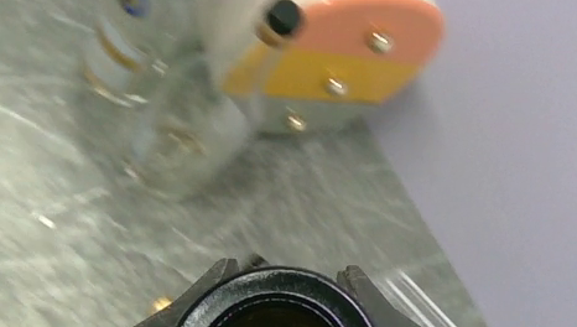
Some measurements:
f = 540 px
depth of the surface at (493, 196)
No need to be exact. It's roughly 68 cm from the lens.
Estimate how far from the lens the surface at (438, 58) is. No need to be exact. About 68 cm from the camera.
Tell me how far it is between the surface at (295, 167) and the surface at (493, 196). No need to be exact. 26 cm or so.
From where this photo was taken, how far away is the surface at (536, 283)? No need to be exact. Approximately 67 cm.
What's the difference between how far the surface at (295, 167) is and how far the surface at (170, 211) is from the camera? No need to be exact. Looks like 12 cm.
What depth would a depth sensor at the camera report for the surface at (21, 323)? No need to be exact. 44 cm.
